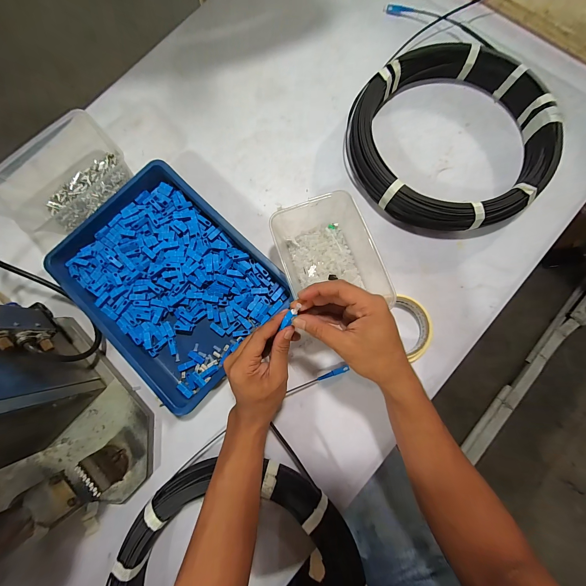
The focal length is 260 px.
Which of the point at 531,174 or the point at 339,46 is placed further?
the point at 339,46

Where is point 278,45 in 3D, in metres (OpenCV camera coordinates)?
(-0.026, -0.455, 0.472)

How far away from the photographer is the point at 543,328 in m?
1.04

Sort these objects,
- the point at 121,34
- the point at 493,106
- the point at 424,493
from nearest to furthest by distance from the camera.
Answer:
the point at 424,493 < the point at 493,106 < the point at 121,34

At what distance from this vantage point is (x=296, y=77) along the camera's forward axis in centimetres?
46.2

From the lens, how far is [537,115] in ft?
1.26

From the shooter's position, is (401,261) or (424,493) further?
(401,261)

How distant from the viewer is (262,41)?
1.545ft

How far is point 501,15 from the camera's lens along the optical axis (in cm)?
45.0

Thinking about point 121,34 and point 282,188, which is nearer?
point 282,188

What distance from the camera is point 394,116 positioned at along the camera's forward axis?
1.430 ft

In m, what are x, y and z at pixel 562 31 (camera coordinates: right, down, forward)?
(0.443, -0.430, 0.424)

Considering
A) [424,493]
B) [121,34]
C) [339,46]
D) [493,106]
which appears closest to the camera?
[424,493]

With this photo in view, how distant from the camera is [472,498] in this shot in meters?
0.25

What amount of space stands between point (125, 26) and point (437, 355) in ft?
7.87

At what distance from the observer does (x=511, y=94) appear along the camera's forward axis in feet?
1.33

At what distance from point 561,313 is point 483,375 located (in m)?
0.42

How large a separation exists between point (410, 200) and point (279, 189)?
204 millimetres

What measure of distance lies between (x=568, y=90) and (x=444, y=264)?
36.4 centimetres

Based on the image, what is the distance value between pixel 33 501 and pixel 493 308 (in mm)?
583

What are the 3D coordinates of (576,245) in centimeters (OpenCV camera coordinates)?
(120.1, -20.1, 109.1)

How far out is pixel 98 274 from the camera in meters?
0.40

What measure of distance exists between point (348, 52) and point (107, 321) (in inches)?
23.93
